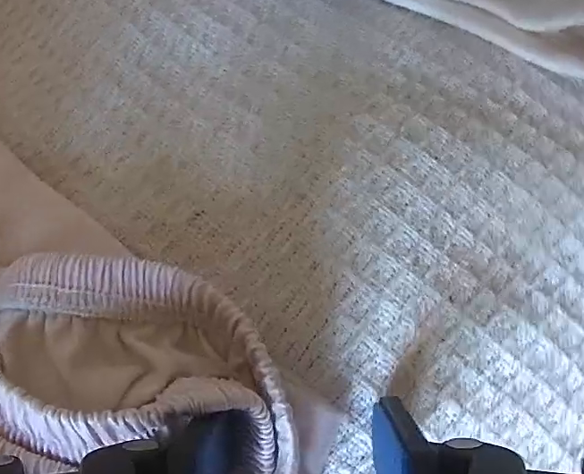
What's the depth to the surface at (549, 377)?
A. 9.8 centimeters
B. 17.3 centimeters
B
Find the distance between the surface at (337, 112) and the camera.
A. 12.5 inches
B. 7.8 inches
B
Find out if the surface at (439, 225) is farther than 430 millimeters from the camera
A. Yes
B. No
B
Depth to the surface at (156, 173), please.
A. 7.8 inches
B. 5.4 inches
A
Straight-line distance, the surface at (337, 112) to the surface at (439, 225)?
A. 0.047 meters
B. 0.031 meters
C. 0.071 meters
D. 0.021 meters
A
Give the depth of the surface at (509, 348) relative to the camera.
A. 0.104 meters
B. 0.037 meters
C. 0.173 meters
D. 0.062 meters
C
